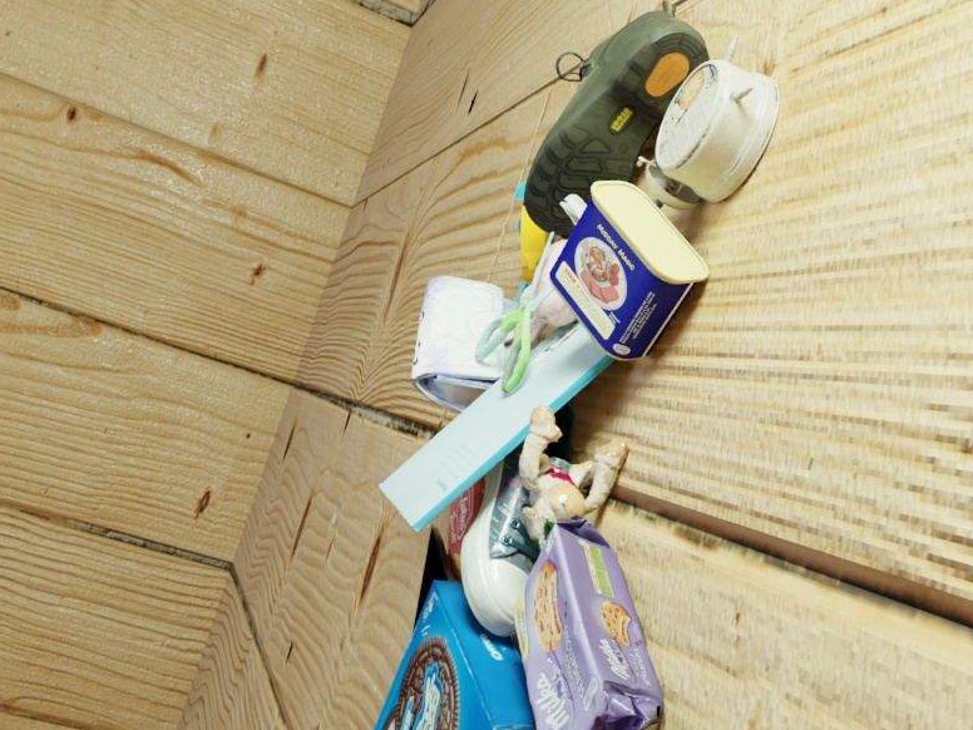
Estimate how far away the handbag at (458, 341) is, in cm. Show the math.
Opposite edges: (476, 280), (449, 409)
True size across the view ≈ 13.6 cm
Size in pixels = √((476 − 449)² + (409 − 280)²) = 132 px
Focal length ≈ 1150 px
Depth = focal length × true size ÷ size in pixels = 1150 × 13.6 ÷ 132 = 118.5 cm
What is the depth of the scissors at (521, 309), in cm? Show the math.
Opposite edges: (551, 236), (502, 389)
True size across the view ≈ 14.9 cm
Size in pixels = √((551 − 502)² + (389 − 236)²) = 161 px
Depth = focal length × true size ÷ size in pixels = 1150 × 14.9 ÷ 161 = 106.4 cm
